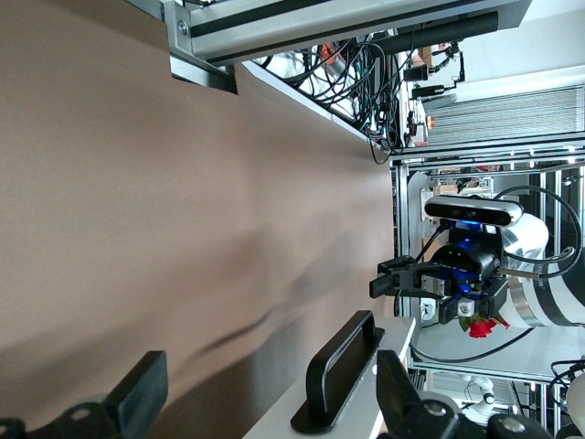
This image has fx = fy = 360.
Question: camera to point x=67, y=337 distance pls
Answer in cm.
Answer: around 21.3 cm

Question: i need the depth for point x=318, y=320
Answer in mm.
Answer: around 623 mm

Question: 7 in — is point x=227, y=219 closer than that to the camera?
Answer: no

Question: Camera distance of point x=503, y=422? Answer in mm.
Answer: around 95 mm

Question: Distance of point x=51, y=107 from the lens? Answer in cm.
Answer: around 20.6 cm

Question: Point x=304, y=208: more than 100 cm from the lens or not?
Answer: no

